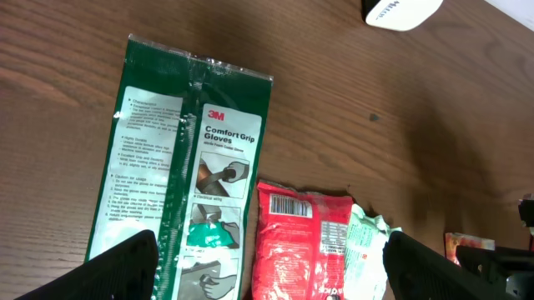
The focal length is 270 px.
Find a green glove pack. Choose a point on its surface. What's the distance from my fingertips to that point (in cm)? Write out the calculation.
Where the fingertips would meet: at (266, 246), depth ~ 9.5 cm
Green glove pack: at (192, 107), depth ~ 25.4 cm
Ahead = object depth - fingertip depth = 25.4 - 9.5 = 15.9 cm
Right of the fingertips ~ -7.1 cm
Down from the fingertips ~ -7.4 cm
Straight-line distance = sqrt(ahead**2 + right**2 + down**2) = sqrt(15.9**2 + (-7.1)**2 + (-7.4)**2) = 18.9 cm
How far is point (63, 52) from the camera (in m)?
0.23
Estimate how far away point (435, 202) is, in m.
0.38
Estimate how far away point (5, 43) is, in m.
0.22
